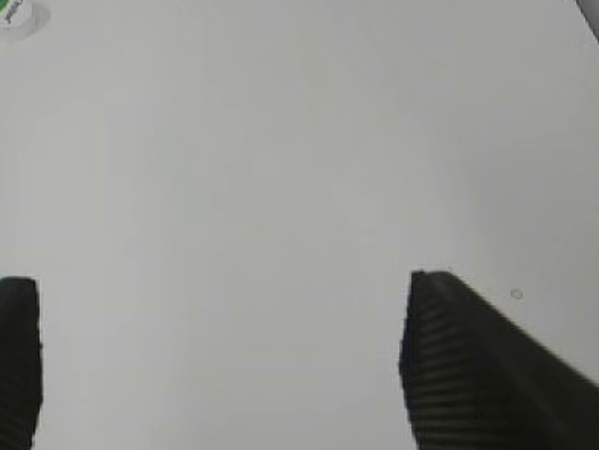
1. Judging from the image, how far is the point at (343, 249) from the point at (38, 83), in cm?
Approximately 18.8 cm
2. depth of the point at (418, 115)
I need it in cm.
Approximately 40.8 cm
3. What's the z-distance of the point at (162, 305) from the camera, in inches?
Approximately 13.2 in
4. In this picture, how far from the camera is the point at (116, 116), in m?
Approximately 0.387 m
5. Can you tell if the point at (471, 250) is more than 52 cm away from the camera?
No
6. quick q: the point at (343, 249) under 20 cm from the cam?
No
